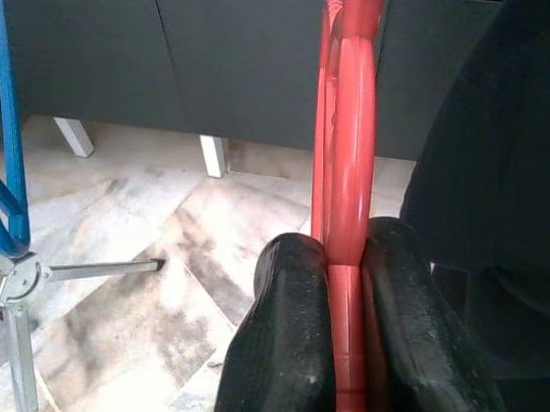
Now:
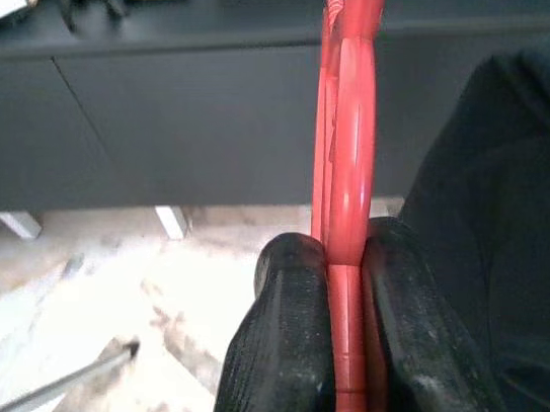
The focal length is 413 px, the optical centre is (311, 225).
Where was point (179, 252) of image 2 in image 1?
[214, 190]
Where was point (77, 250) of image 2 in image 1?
[123, 173]
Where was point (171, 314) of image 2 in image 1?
[199, 240]
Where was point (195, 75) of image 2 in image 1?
[268, 9]
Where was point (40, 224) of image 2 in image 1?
[93, 144]
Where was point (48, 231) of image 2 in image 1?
[99, 152]
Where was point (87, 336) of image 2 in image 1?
[121, 246]
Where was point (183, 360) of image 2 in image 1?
[203, 281]
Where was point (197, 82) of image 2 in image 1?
[268, 17]
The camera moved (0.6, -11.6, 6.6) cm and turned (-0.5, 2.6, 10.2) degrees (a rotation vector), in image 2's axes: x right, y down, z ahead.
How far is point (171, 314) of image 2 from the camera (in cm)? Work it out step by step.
In image 1: (199, 240)
Lens distortion: small
Corrected for the turn = (199, 240) rotated by (0.5, -2.6, -10.2) degrees = (183, 258)
Disparity in y = 258 − 314 = -56 px
Pixels from centre = 258 − 225 = 33 px
Depth = (focal length × move down − pixels from centre × move ahead) / disparity = (413 × (-11.6) − 33 × 6.6) / (-56) = (-4790.8 − 217.8) / (-56) = -5008.6 / (-56) = 89.4 cm
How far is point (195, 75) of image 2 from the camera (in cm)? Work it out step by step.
In image 1: (268, 9)
Lens distortion: small
Corrected for the turn = (268, 9) rotated by (0.5, -2.6, -10.2) degrees = (210, 16)
Disparity in y = 16 − 75 = -59 px
Pixels from centre = 16 − 225 = -209 px
Depth = (focal length × move down − pixels from centre × move ahead) / disparity = (413 × (-11.6) − (-209) × 6.6) / (-59) = (-4790.8 − (-1379.4)) / (-59) = -3411.4 / (-59) = 57.8 cm
